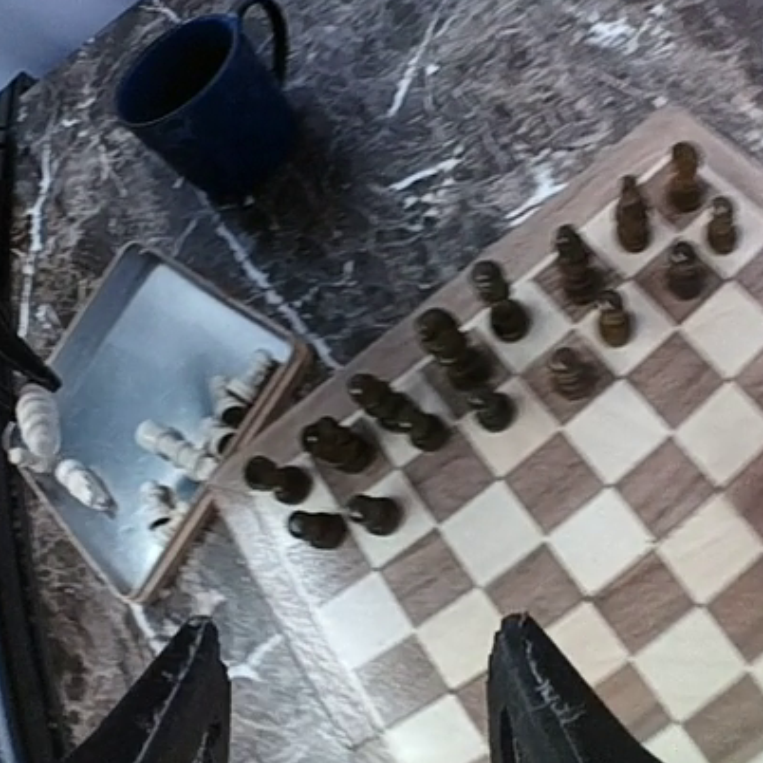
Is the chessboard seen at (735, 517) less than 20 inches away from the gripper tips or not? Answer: yes
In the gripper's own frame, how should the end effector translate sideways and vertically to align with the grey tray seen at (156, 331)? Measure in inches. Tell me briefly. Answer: Move 4.8 inches to the left and 3.4 inches down.
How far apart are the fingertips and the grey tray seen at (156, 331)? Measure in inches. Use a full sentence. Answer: The distance separating the grey tray from the fingertips is 12.6 inches.
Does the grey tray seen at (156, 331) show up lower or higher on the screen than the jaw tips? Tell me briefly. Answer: The grey tray seen at (156, 331) is higher in the frame.
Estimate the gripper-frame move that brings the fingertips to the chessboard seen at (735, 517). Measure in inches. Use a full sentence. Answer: Go 5.3 inches to the right, 2.4 inches down and 3.4 inches forward.
